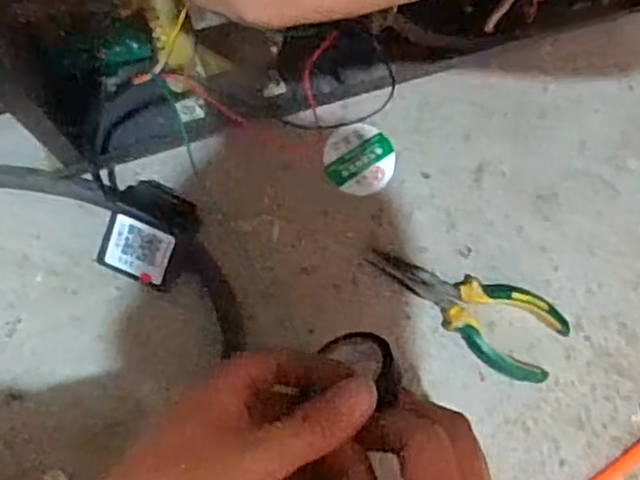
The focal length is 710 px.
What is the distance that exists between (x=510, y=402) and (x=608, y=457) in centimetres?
9.0

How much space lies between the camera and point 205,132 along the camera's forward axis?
507mm

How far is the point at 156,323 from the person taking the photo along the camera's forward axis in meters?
0.500

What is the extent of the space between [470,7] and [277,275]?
22.8 centimetres

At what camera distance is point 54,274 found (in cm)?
49.8

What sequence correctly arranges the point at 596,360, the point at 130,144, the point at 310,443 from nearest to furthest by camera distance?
the point at 310,443 < the point at 130,144 < the point at 596,360

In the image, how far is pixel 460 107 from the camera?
1.792 feet

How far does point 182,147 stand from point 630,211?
34.5 cm

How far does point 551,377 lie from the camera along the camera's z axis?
535 mm

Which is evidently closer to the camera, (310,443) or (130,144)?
(310,443)

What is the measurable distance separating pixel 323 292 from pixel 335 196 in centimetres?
7.2

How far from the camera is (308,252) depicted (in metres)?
0.516

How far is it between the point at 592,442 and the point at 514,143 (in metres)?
0.235

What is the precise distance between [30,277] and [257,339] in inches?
6.46

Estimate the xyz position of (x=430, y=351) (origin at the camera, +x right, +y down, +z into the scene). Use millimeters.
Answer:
(82, 83, 522)

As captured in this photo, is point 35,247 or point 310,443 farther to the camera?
point 35,247

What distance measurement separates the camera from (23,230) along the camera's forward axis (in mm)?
495

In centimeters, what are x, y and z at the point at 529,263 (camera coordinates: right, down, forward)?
(15.8, 1.8, 53.8)

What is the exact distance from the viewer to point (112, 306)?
0.501 meters

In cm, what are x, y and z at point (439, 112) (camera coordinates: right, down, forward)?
(9.1, -9.7, 54.4)

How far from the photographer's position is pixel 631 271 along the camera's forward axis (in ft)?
1.795

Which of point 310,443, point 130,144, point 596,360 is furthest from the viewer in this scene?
point 596,360

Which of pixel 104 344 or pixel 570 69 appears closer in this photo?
pixel 104 344
